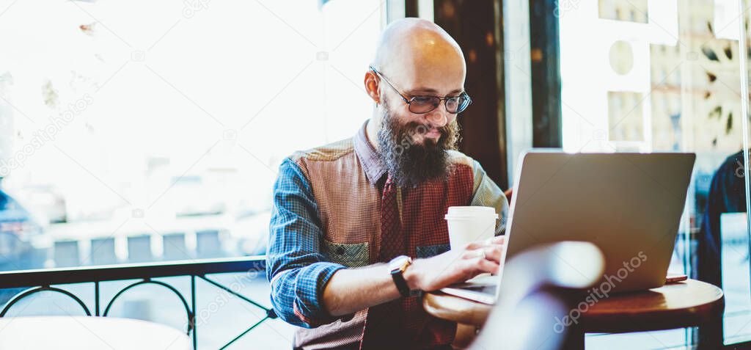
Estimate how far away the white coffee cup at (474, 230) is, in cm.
110.3
